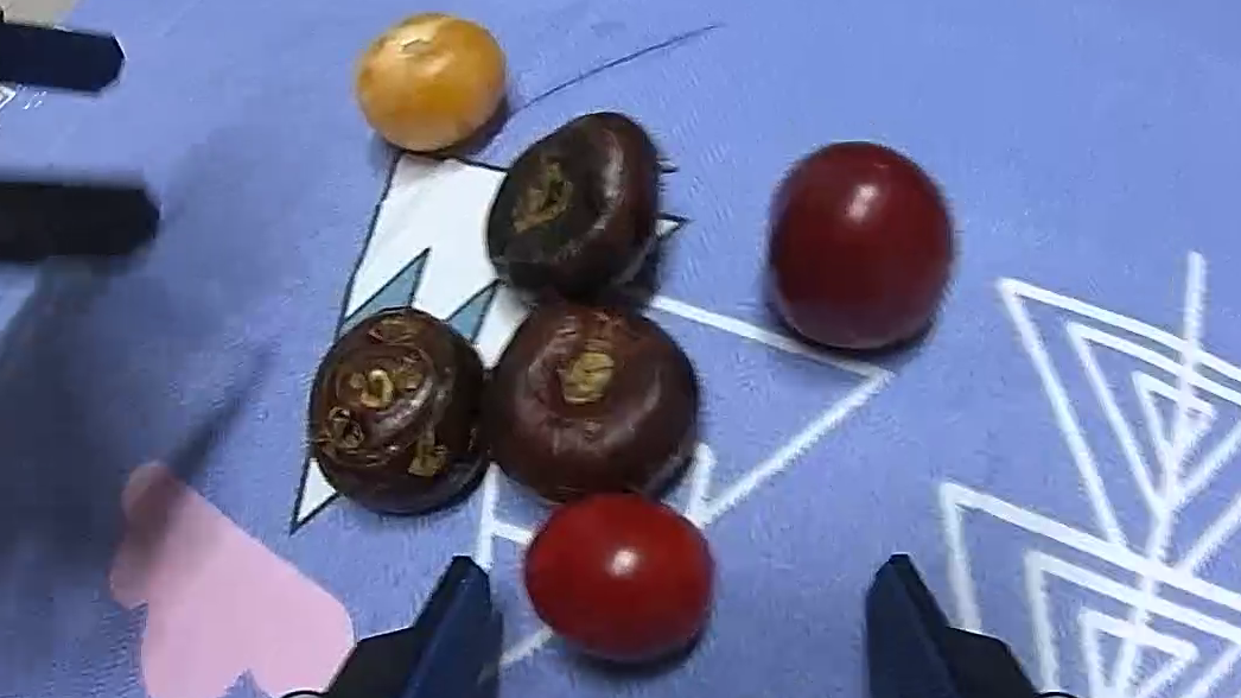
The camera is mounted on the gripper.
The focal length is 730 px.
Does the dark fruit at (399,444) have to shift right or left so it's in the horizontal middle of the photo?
right

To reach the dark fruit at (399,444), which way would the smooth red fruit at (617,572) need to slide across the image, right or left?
left

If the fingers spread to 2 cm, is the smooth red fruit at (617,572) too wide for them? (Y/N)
Y.

